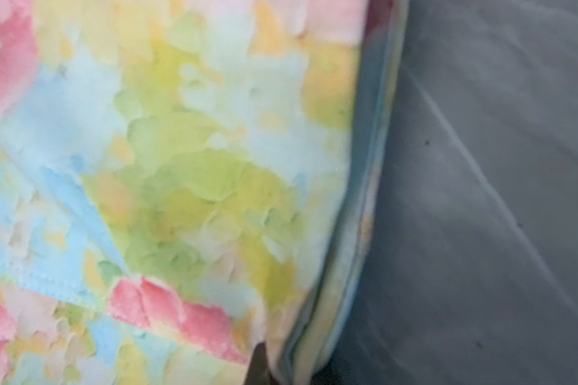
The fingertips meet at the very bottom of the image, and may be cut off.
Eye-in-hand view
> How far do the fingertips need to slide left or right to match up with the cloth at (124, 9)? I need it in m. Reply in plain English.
The off-center distance of the cloth at (124, 9) from the gripper centerline is 0.035 m to the left.
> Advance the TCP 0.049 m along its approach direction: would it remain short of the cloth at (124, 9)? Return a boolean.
False
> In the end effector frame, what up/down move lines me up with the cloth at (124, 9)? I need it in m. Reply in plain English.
In the tool frame, the cloth at (124, 9)'s up/down displacement from the approach line is 0.072 m up.
